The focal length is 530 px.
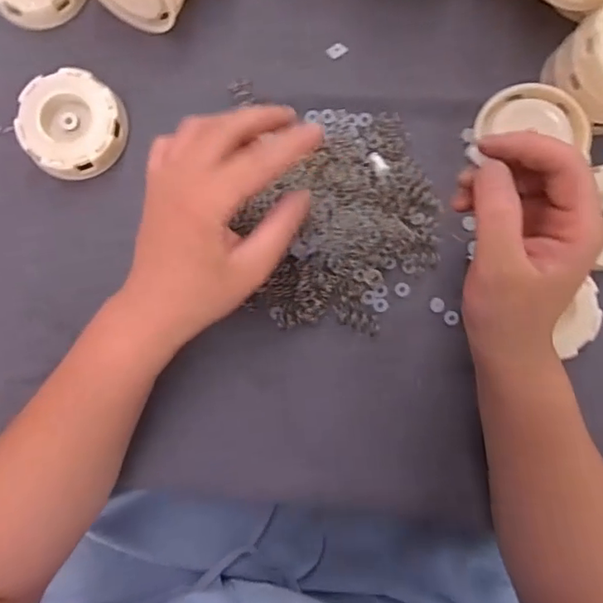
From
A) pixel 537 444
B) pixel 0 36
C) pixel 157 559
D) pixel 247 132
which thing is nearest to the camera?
pixel 247 132

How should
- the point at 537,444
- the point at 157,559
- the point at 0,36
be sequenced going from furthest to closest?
the point at 157,559
the point at 0,36
the point at 537,444

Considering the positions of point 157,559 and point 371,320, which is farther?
point 157,559

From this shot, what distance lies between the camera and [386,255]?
0.354m

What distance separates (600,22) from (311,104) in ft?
0.582

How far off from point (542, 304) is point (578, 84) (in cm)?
16.9

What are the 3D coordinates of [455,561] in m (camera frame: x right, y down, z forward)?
(0.130, 0.220, 0.462)

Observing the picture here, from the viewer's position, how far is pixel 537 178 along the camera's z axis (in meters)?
0.254

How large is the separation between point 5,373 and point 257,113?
0.758ft

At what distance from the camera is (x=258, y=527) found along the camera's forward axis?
44.7cm

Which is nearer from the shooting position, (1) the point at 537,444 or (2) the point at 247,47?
(1) the point at 537,444

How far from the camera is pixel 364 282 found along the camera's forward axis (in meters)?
0.357

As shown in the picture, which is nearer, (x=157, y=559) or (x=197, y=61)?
(x=197, y=61)

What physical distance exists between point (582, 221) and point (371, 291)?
14.1 centimetres

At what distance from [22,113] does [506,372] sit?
326 mm

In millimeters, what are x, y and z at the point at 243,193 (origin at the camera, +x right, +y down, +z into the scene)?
(-29, -54, 260)

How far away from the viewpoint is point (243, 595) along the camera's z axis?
0.334 meters

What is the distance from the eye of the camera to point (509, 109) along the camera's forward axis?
342mm

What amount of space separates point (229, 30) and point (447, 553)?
17.75 inches

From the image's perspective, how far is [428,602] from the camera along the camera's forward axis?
0.454m

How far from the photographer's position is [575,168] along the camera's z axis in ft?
0.780

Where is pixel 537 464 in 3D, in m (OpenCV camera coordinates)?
(0.134, 0.093, 0.313)

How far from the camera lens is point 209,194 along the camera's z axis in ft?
0.856
